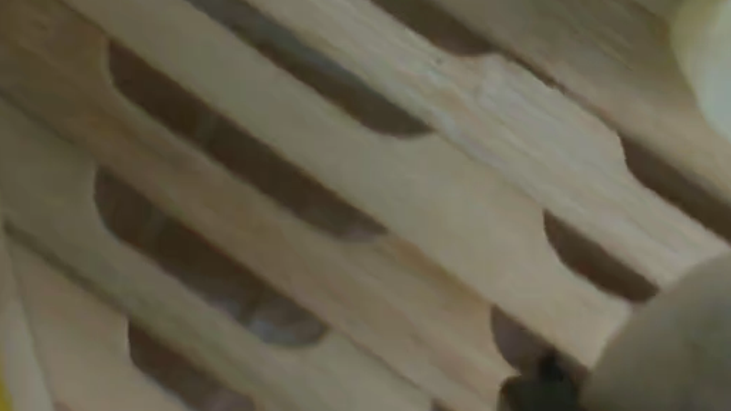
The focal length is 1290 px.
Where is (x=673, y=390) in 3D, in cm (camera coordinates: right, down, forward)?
(2.6, 1.6, 11.5)

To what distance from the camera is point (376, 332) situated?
0.179 metres

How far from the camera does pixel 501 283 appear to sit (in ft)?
0.589

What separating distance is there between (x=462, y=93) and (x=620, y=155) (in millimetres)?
23

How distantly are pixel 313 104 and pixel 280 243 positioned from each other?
0.065ft

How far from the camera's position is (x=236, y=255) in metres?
0.177

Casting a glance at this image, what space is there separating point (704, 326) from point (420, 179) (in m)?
0.067

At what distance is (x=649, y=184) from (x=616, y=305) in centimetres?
1.7

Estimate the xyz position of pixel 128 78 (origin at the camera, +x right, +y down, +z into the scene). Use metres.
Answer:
(-0.032, -0.017, 0.174)

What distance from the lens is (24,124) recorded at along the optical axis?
6.79 inches

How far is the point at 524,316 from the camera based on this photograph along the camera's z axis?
0.180 metres

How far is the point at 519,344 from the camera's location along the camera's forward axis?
18.0cm

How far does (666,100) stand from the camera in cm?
18.0

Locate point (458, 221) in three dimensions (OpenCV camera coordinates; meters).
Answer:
(0.012, 0.002, 0.179)

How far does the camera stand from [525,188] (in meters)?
0.179

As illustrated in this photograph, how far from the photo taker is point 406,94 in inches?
6.98
